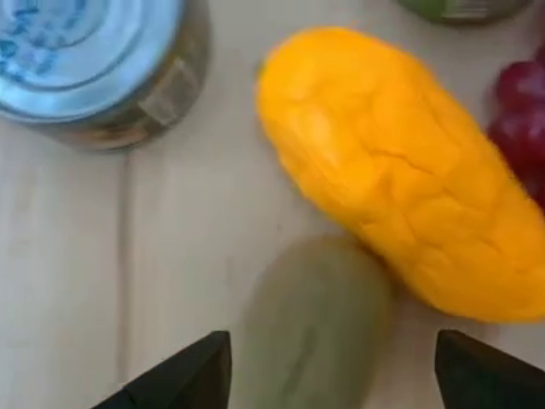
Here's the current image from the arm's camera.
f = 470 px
[request] Is the x-value of the orange mango at 409,174 larger than that of the green-brown kiwi at 313,360 in the image?
[reply] Yes.
[request] Which horizontal direction in the camera image points from the orange mango at 409,174 toward the green-brown kiwi at 313,360: left or right?
[reply] Left.
